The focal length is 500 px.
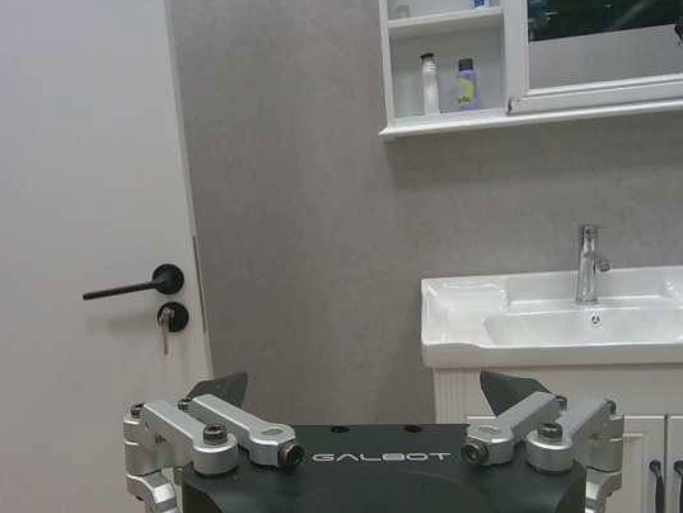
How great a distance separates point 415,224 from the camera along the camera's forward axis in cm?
132.7

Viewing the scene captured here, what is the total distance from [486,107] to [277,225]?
62.5 cm

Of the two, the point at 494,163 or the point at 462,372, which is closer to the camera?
the point at 462,372

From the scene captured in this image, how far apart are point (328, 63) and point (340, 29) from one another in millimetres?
86

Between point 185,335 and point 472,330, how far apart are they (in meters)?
0.588

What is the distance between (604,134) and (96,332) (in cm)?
121.0

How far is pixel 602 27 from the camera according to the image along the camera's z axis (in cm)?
112.1

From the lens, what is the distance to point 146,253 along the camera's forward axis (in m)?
0.837

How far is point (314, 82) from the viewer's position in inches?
51.94

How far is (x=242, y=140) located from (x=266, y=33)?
28.4 centimetres

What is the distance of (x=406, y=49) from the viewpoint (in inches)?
49.81

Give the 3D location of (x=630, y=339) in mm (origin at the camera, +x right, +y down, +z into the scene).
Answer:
(666, 191, 1144)

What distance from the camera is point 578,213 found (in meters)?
1.259

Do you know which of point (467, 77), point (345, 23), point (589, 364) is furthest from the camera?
point (345, 23)

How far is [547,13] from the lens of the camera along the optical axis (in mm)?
1128

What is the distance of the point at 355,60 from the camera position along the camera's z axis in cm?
129.5

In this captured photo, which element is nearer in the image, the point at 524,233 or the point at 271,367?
the point at 524,233

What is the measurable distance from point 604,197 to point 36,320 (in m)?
1.273

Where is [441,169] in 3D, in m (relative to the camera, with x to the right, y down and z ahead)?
(0.259, -0.223, 1.297)

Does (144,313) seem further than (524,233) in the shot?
No

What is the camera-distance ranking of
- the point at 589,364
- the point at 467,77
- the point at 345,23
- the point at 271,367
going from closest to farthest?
1. the point at 589,364
2. the point at 467,77
3. the point at 345,23
4. the point at 271,367

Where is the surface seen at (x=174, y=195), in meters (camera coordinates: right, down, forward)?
(-0.275, -0.101, 0.825)

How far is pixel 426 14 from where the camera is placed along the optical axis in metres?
1.235
